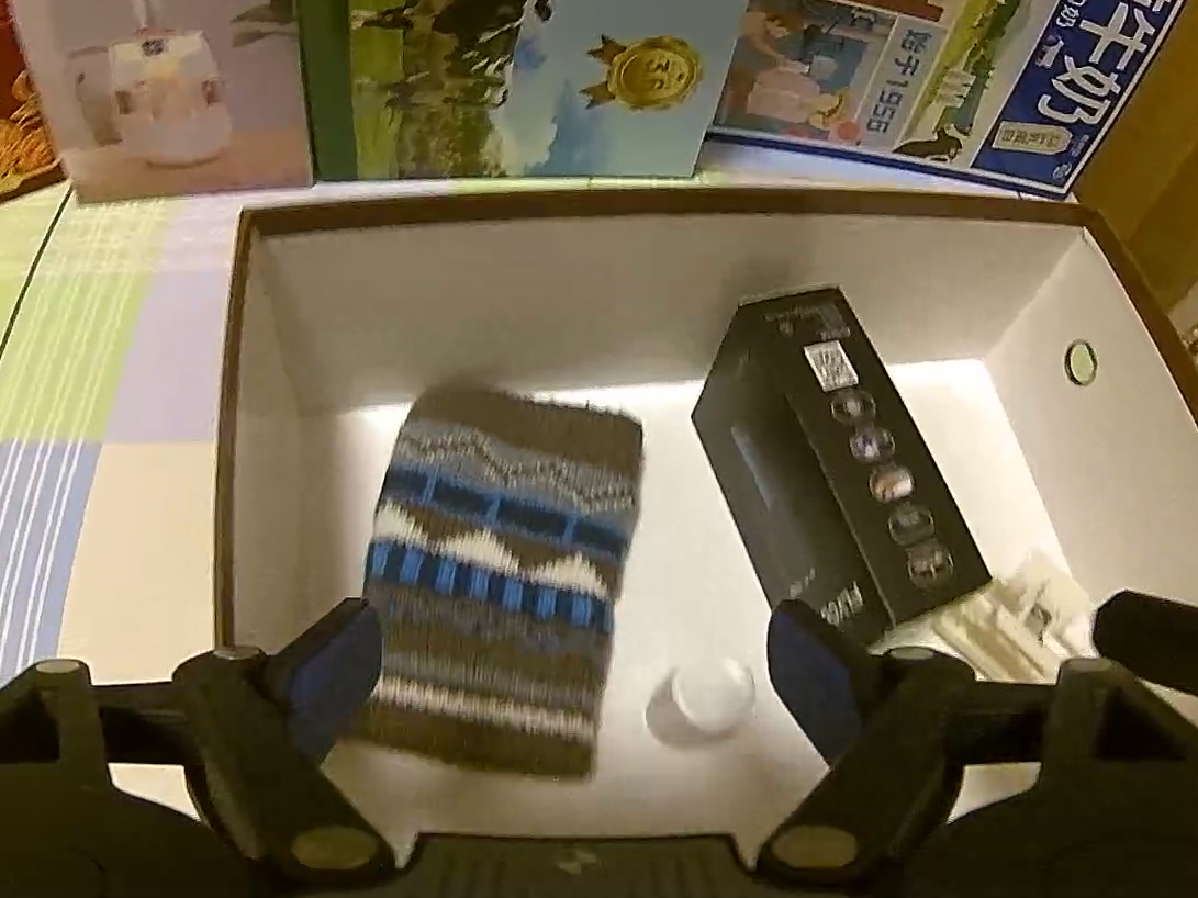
Q1. If a caption for this image read 'the patterned knitted sock at pixel (505, 575) is on the right, the small white bottle at pixel (703, 702) is on the left', would the caption contain an error?
A1. yes

Q2. Which side of the frame, left or right, holds the open white-lined cardboard box at pixel (247, 422)?
A2. left

